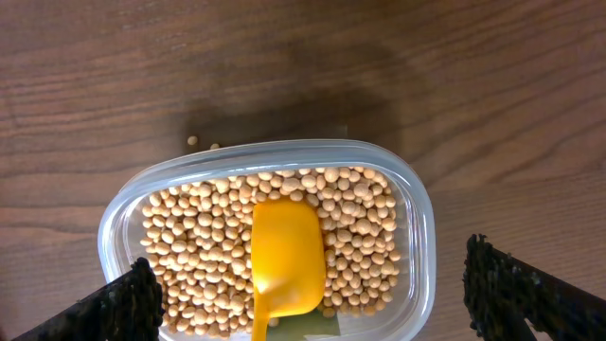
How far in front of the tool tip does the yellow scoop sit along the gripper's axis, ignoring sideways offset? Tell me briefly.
About 1.9 inches, forward only.
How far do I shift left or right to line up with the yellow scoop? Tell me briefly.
0.2 inches left to line up with the yellow scoop.
